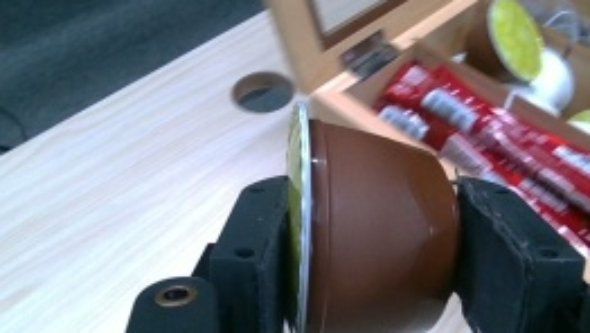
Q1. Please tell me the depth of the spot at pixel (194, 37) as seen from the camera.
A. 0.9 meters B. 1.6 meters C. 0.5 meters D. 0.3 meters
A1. B. 1.6 meters

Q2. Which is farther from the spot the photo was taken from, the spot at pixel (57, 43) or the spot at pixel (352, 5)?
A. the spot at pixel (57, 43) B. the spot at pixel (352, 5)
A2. A. the spot at pixel (57, 43)

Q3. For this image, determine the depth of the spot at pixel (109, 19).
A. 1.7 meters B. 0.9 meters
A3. A. 1.7 meters

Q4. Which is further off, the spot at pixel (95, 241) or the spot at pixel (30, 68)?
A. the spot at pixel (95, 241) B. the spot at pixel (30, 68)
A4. B. the spot at pixel (30, 68)

